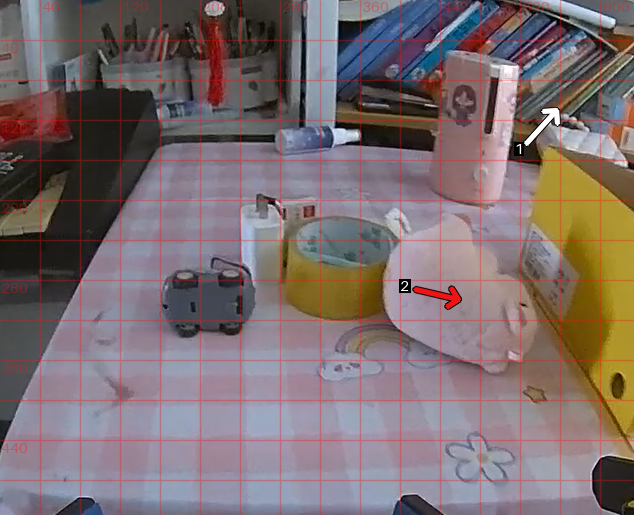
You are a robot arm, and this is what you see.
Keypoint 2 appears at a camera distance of 13.5 inches.
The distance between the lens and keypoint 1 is 33.6 inches.
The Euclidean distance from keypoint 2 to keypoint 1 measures 25.7 inches.
